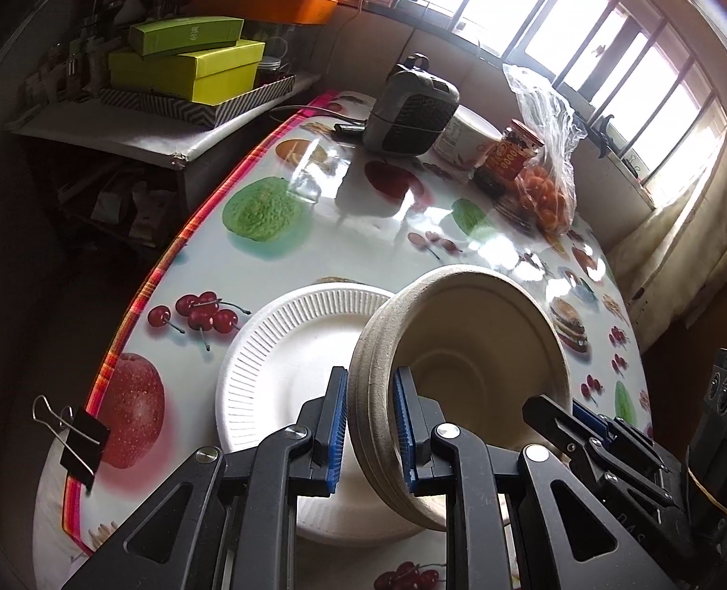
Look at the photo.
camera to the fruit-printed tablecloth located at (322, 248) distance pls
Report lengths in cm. about 25.5 centimeters
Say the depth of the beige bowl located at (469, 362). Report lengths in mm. about 174 millimeters
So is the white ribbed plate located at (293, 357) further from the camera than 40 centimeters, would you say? no
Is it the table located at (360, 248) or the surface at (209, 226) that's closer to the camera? the surface at (209, 226)
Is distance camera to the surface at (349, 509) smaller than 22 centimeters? yes
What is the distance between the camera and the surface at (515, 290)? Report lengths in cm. about 15.4 centimeters
